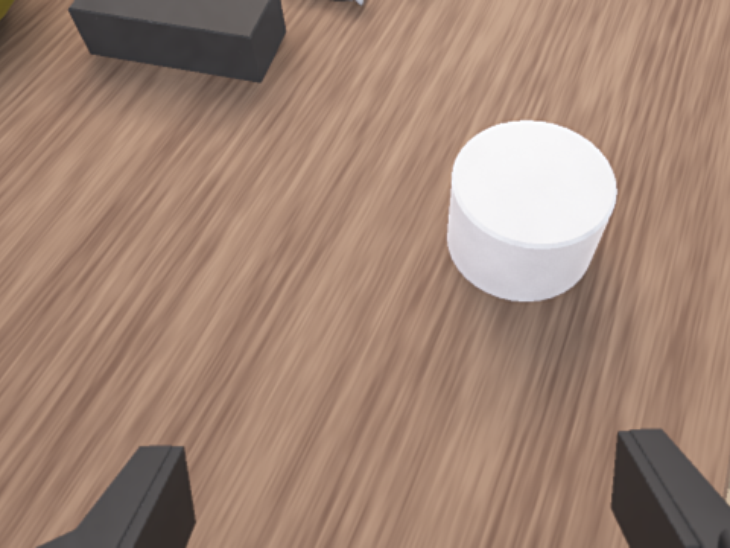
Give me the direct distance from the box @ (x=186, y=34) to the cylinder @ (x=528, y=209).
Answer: Estimated: 19.4 centimetres.
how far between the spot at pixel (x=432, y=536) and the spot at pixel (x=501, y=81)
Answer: Roughly 22.4 centimetres.
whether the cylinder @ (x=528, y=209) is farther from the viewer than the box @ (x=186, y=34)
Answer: no
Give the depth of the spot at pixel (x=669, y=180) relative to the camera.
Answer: Close to 30.1 centimetres.
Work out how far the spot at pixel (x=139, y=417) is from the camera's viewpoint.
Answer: Roughly 25.6 centimetres.
